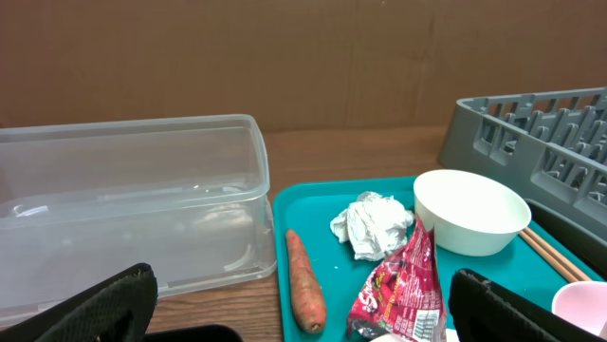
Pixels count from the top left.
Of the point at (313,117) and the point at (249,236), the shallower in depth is the point at (249,236).
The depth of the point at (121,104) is 56 cm.
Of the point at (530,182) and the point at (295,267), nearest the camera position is the point at (295,267).
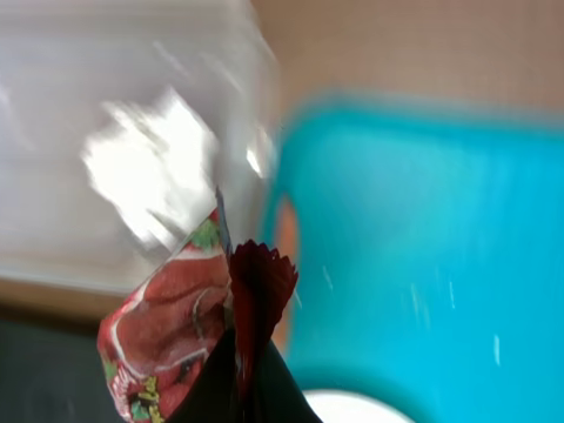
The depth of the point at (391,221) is 30 cm.
